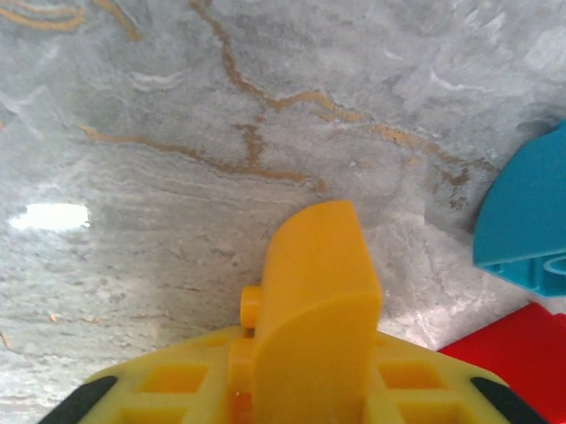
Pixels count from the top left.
**how far away is pixel x=224, y=62 from pixel x=445, y=284
Measure in mm.**
84 mm

**Where along the depth axis is pixel x=224, y=62, counting from the camera in mm?**
61 mm

**Give the depth of pixel x=212, y=115 relative to the camera. Measure in mm.**
65 mm

**Check: pixel x=385, y=200 nearer than 36 mm to camera?**
no

**Am I right that pixel x=489, y=395 is closer to the camera than pixel x=445, y=284, or not?**
yes

